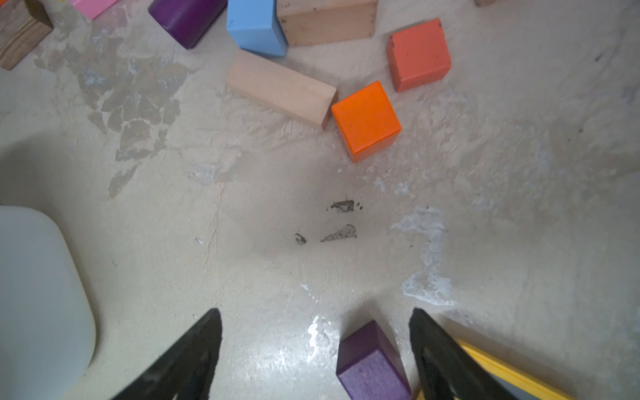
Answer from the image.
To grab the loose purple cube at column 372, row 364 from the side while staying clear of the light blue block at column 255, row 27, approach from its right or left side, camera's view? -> right
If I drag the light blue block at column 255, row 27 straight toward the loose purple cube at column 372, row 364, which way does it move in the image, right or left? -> right
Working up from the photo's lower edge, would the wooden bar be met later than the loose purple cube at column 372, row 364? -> yes
